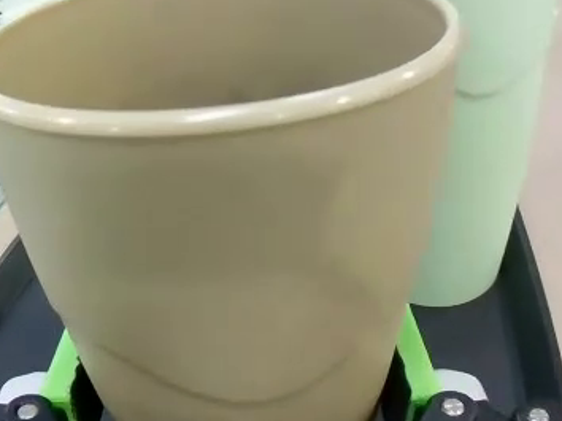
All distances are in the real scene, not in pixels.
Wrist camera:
Measured point to point, the spot at x=48, y=57 and the spot at x=345, y=256 are 69 mm apart.
Measured point to point, the spot at x=318, y=129 and the spot at x=380, y=224 are 20 mm apart.
Measured point to point, the spot at x=108, y=2 and the spot at x=554, y=50 are 498 mm apart.
Seen from the camera, of the spot at x=108, y=2 and the spot at x=318, y=129 the further one is the spot at x=108, y=2.
Comparing how far the spot at x=554, y=50 and the spot at x=380, y=224 are from the camera, the nearer is the spot at x=380, y=224.
The range from the camera to the spot at x=48, y=57 is 102 mm.
Seen from the camera, the spot at x=345, y=256 lies at a depth of 75 mm.
